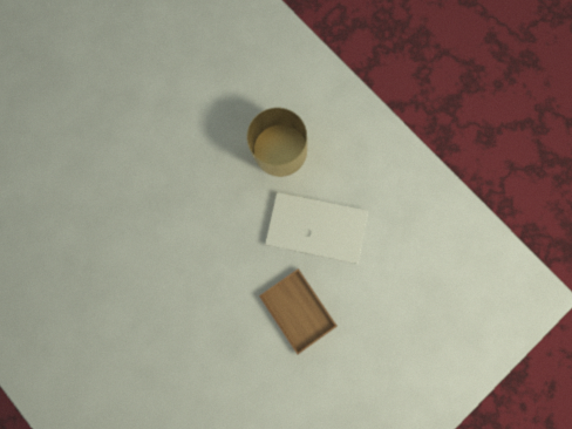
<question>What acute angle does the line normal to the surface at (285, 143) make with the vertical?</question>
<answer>0°</answer>
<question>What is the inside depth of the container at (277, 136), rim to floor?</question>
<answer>6.7 centimetres</answer>
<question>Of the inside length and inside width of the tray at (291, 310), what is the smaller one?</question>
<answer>6.0 centimetres</answer>
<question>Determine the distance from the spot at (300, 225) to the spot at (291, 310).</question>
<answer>11.5 centimetres</answer>
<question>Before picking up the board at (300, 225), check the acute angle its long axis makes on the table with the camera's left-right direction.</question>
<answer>12°</answer>
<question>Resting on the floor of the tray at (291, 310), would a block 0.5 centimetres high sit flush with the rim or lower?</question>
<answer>Yes</answer>
